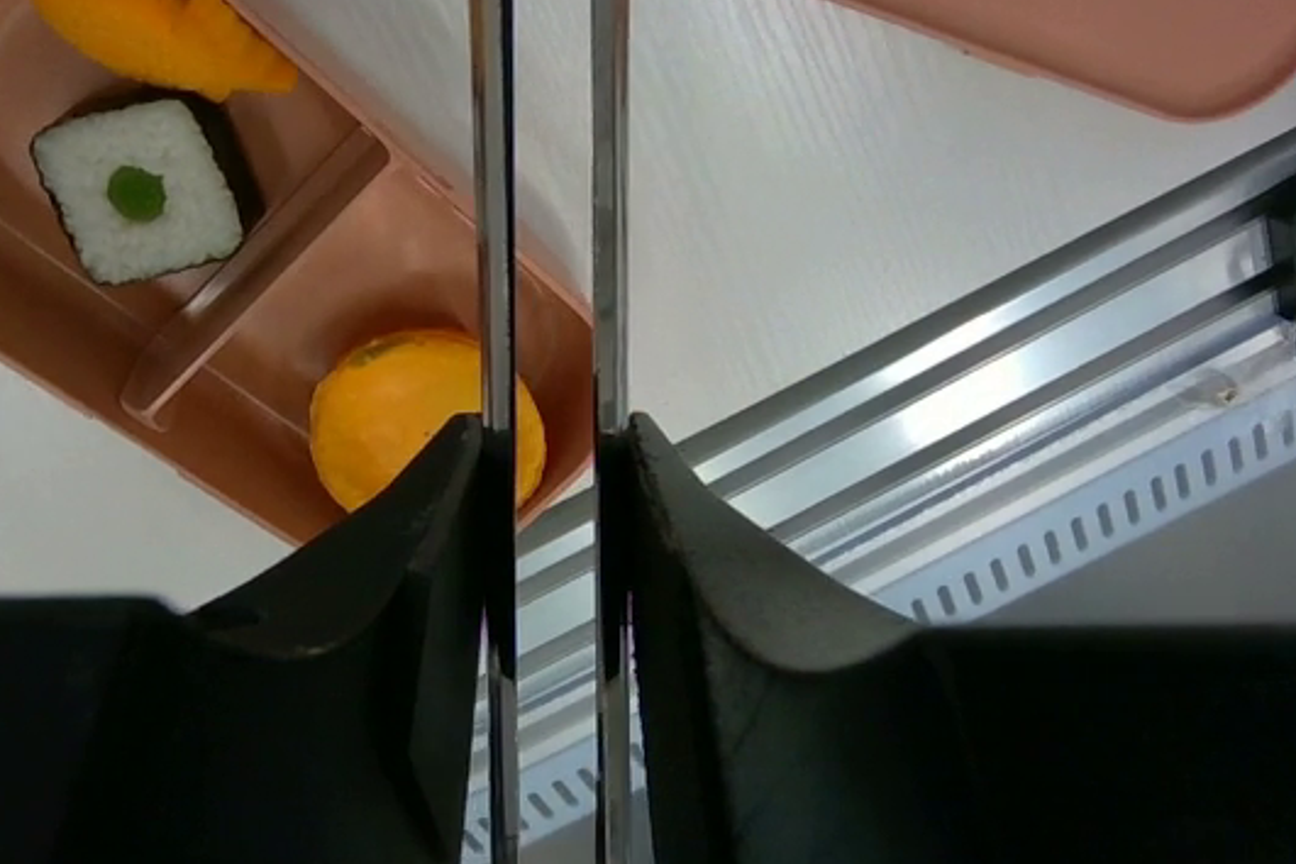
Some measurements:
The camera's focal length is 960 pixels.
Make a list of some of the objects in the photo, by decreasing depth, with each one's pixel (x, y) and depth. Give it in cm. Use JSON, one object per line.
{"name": "round orange food", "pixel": [377, 408], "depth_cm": 25.7}
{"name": "sushi roll", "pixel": [157, 186], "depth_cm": 22.6}

